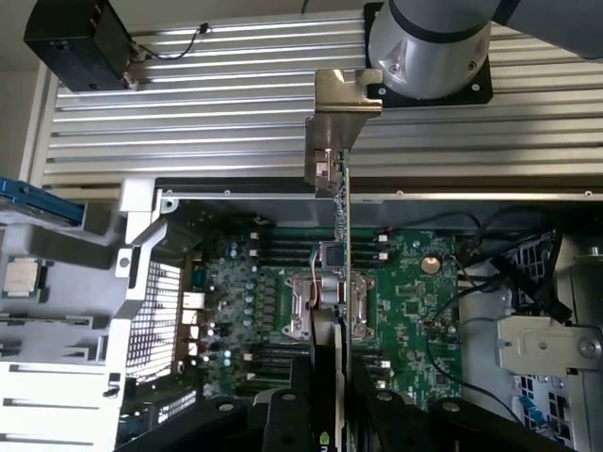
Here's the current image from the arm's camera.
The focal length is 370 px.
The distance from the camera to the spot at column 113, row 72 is 489 mm.
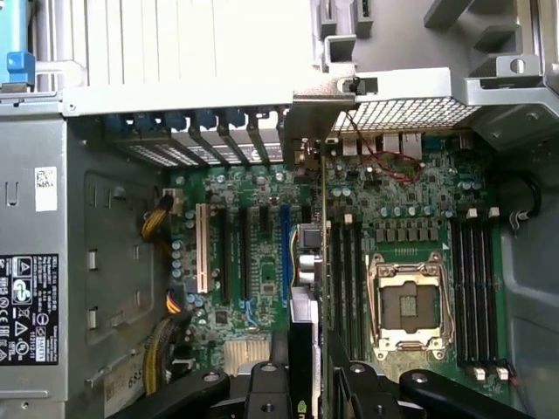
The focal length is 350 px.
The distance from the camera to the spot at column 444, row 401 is 84 mm.
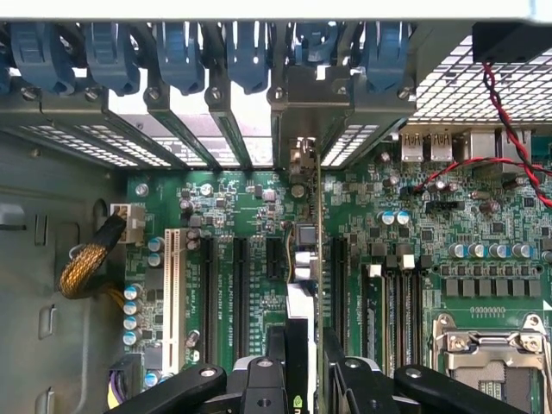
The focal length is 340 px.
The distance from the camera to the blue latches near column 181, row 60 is 96 mm.
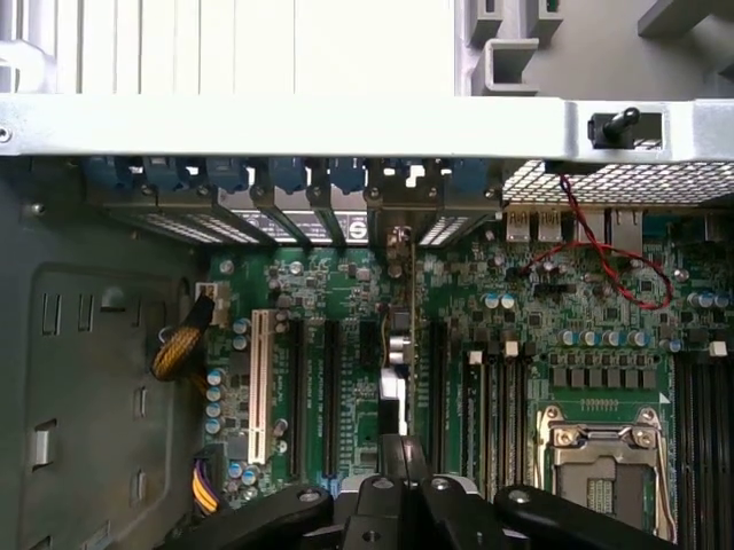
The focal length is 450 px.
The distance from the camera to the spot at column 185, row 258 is 253 mm.
